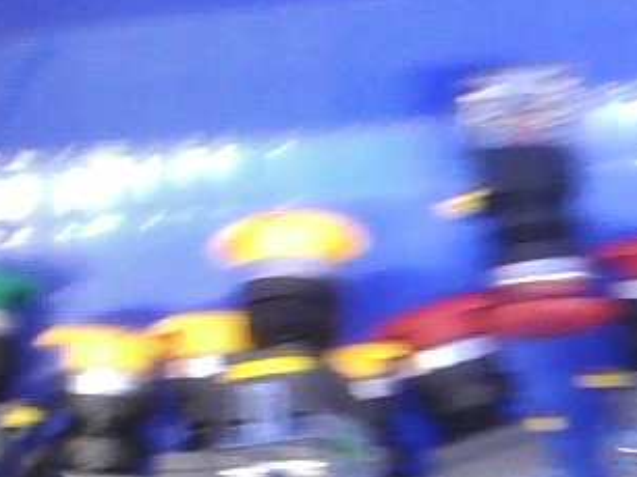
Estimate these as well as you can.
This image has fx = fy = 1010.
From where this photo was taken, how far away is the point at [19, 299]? The depth is 295 mm.
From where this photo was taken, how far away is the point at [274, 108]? The depth is 332 mm.
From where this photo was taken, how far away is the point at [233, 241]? The depth is 271 mm.
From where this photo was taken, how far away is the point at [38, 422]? The depth is 284 mm.
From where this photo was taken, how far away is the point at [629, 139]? The depth is 322 mm.
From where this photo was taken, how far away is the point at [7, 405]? The depth is 281 mm.
